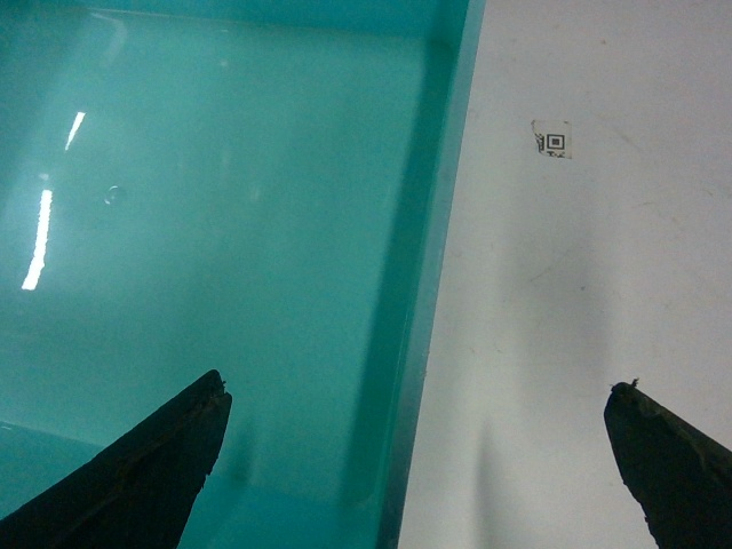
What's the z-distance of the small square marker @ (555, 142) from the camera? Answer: 211 mm
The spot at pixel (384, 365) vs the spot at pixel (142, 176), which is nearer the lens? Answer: the spot at pixel (384, 365)
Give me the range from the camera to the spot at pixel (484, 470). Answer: 170 mm
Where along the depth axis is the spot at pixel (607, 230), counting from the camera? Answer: 196 mm
